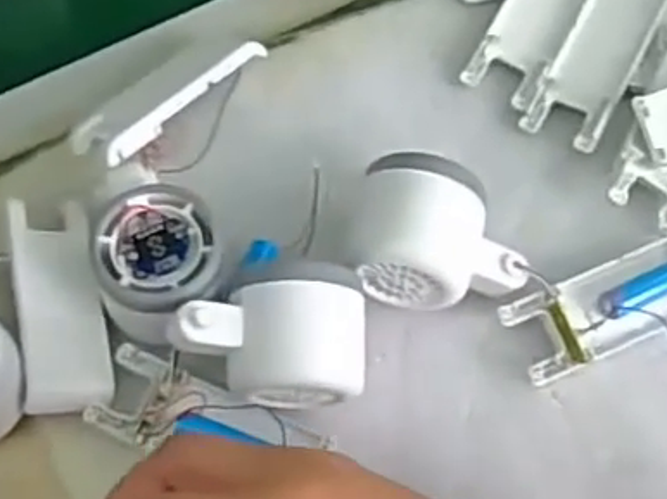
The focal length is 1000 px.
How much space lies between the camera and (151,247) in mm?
428

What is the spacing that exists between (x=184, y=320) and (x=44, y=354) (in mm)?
74

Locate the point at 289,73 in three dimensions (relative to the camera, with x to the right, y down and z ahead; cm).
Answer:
(-2.3, -9.3, 52.7)

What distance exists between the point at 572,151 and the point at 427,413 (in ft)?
0.517

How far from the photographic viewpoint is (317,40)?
53.8cm

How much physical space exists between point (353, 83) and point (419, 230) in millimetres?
117

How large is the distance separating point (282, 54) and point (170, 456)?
0.912 feet

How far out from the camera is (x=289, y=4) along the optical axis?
21.46 inches

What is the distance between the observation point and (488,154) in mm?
509

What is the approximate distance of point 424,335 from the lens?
458 millimetres

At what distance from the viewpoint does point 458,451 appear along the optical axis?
17.62 inches

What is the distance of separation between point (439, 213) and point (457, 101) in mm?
99

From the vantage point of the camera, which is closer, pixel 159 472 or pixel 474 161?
pixel 159 472

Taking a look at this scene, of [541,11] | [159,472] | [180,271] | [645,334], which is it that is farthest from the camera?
[541,11]

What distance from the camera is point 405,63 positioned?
1.735 ft

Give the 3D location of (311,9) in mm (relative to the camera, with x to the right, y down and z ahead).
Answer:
(-12, -131, 547)

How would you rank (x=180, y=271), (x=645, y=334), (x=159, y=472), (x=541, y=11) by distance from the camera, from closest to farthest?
1. (x=159, y=472)
2. (x=180, y=271)
3. (x=645, y=334)
4. (x=541, y=11)

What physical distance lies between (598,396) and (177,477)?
228 mm

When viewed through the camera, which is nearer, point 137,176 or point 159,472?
point 159,472

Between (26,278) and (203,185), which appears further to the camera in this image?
(203,185)

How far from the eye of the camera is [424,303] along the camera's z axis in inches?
18.00

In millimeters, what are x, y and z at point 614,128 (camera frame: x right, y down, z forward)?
(141, -61, 511)

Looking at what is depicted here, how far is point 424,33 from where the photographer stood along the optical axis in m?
0.535
